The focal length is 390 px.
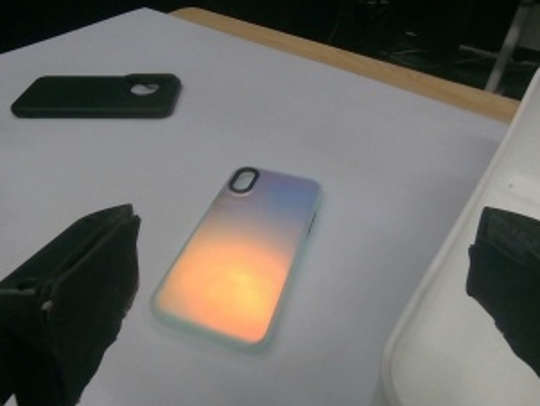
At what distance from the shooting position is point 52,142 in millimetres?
358

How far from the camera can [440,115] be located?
0.397m

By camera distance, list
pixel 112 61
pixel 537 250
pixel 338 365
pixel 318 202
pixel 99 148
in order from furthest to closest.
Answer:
pixel 112 61 → pixel 99 148 → pixel 318 202 → pixel 338 365 → pixel 537 250

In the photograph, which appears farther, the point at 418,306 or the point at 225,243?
the point at 225,243

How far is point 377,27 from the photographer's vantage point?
5.947 ft

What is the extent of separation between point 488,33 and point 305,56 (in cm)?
137.0

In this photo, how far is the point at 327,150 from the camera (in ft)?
1.159

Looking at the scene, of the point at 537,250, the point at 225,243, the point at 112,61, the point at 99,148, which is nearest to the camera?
the point at 537,250

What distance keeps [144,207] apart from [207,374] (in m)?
0.142

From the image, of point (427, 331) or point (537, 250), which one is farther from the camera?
point (427, 331)

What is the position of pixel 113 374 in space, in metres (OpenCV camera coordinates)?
(-0.084, 0.092, 0.207)

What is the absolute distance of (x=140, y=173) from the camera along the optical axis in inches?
12.90

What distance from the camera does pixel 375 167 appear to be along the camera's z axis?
33.5cm

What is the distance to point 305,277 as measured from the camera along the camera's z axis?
0.253 m

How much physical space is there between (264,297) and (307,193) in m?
0.098

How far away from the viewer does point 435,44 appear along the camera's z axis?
5.815 ft

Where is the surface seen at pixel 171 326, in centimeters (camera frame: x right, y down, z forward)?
(-5.8, 7.2, 22.7)

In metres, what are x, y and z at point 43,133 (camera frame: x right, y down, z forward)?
(-0.217, -0.066, 0.369)

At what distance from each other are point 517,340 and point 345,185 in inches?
9.69

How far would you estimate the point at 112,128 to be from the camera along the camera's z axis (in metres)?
0.377

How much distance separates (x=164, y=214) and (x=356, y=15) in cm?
158.8

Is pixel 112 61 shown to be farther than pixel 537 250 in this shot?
Yes

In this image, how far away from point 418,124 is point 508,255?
0.334 metres
